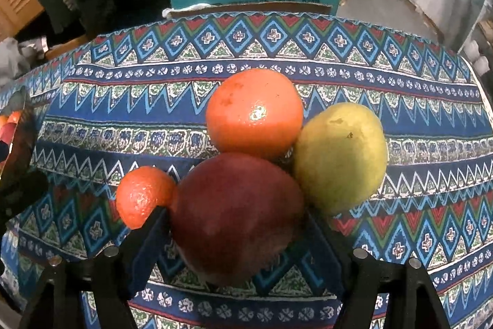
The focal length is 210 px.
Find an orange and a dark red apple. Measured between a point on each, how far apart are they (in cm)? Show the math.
Orange: at (254, 114), depth ≈ 11.8 cm
Dark red apple: at (236, 209), depth ≈ 8.9 cm
Gap in the image plane ≈ 4.8 cm
Depth gap = 11.8 - 8.9 = 2.9 cm
Straight-line distance = sqrt(gap in the image plane^2 + depth gap^2) = sqrt(4.8^2 + 2.9^2) = 5.6 cm
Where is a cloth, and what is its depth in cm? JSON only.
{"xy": [130, 104], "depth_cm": 18.9}
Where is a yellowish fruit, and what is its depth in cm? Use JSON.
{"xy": [341, 151], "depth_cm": 10.0}
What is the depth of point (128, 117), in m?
0.18
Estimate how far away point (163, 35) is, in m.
0.21
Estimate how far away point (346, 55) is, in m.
0.18
